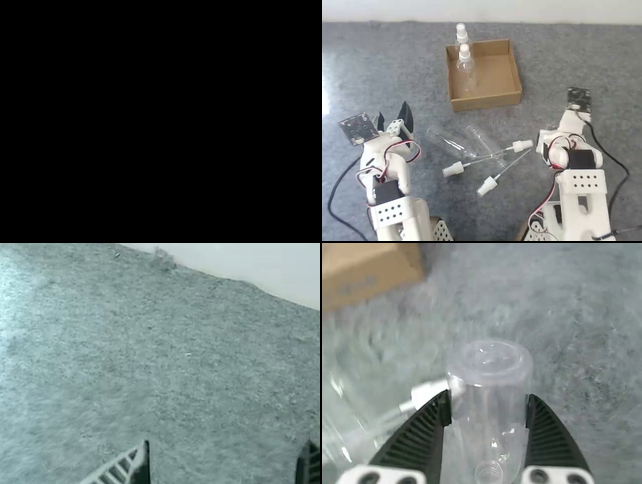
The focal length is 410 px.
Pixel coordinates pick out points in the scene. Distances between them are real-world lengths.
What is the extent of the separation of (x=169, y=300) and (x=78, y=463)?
8.29 inches

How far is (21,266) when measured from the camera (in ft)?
1.427

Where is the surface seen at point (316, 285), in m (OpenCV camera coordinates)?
(0.168, -0.084, 0.432)

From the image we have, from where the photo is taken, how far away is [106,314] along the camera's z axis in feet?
1.279

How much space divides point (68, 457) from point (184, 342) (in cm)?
15.3

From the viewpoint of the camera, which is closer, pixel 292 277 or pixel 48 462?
pixel 48 462

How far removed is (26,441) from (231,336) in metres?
0.205

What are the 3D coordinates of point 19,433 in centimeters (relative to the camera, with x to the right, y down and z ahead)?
(-9.4, 4.7, 28.0)

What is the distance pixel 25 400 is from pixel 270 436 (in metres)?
0.182

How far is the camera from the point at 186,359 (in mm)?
353

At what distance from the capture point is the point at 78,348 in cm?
35.0

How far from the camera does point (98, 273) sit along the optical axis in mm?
443

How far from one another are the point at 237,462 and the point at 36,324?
8.33 inches

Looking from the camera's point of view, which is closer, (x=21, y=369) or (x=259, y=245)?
(x=21, y=369)

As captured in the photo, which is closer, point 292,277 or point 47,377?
point 47,377

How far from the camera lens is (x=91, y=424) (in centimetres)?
29.0

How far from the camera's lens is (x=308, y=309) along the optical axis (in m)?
0.437

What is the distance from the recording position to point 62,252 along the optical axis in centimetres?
46.6

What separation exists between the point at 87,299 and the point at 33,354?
90mm

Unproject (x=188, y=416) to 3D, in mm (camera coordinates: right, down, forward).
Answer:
(22, 40, 303)

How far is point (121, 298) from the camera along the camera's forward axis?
412 mm
